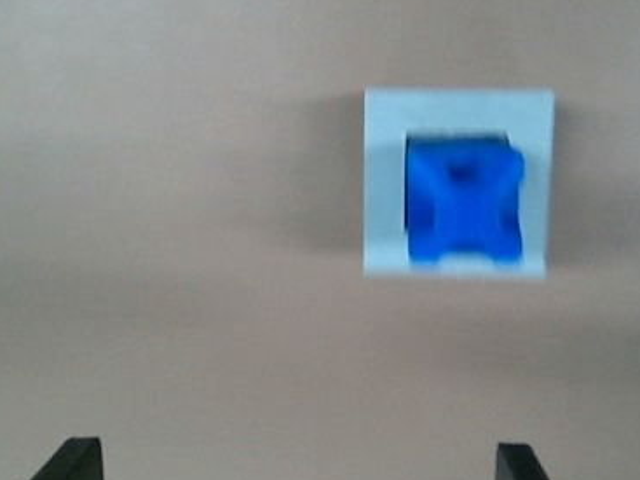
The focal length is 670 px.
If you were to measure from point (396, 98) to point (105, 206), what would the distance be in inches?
8.41

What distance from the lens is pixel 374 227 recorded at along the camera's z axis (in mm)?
338

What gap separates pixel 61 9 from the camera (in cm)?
41.4

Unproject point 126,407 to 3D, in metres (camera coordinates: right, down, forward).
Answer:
(-0.129, 0.112, 0.462)

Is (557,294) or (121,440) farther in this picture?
(121,440)

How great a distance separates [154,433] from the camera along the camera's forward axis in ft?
1.518

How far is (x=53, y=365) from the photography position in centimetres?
46.3

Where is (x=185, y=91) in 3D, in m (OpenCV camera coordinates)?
(-0.082, -0.091, 0.414)

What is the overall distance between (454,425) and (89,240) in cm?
26.3

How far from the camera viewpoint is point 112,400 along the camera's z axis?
1.516ft

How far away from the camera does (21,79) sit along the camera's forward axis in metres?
0.426

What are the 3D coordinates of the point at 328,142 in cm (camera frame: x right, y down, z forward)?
(0.6, -6.0, 40.8)

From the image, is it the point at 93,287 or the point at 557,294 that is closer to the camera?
the point at 557,294

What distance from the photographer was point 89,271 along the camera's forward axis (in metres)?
0.446

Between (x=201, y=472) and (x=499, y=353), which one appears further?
(x=201, y=472)

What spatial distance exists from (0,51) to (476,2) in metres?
0.295

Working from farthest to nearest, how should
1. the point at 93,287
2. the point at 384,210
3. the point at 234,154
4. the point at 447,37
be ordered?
the point at 93,287 → the point at 234,154 → the point at 447,37 → the point at 384,210

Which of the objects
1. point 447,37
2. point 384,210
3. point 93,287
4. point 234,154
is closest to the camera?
point 384,210

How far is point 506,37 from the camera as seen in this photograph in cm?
38.2

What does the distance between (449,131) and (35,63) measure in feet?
0.876

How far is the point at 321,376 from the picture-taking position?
0.439 meters

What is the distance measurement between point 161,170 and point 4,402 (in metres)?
0.199

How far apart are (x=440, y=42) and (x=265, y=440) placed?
0.278 metres
